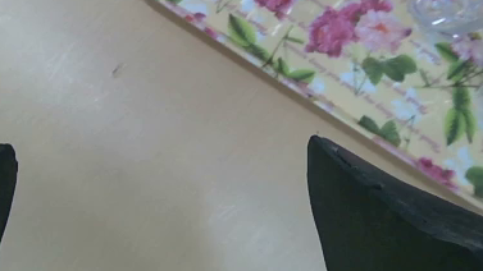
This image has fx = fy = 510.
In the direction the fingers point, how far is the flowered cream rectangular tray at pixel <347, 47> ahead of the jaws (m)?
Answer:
0.155 metres
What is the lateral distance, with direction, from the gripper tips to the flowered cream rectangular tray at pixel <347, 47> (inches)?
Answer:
4.7 inches right
